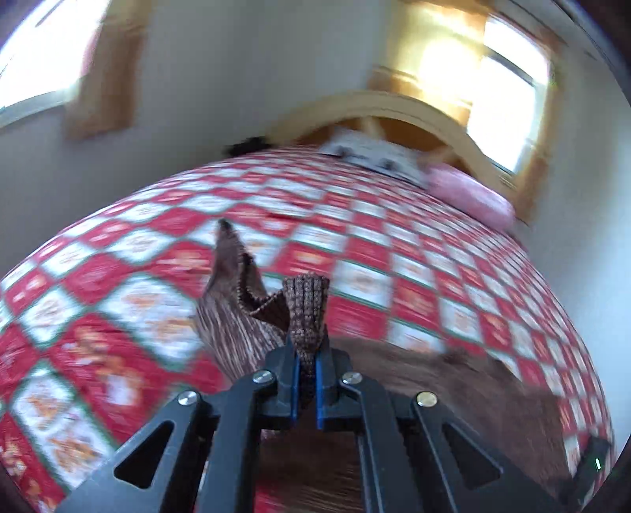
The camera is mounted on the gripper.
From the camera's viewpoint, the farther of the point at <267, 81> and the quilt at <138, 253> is the point at <267, 81>.
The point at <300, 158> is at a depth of 1058 millimeters.
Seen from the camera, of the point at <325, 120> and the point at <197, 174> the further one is the point at <325, 120>.
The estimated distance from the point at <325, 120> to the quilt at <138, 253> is 1559 millimeters.
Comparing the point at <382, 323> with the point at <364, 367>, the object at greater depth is the point at <382, 323>.
